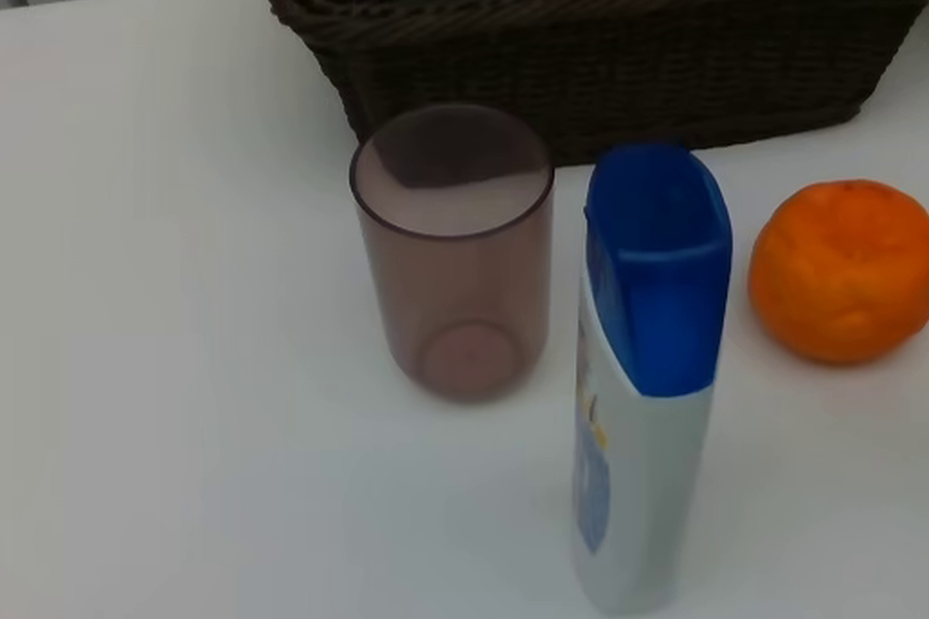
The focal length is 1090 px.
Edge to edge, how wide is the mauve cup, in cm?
6.3 centimetres
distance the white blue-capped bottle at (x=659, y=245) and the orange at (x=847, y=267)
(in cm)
17.8 centimetres
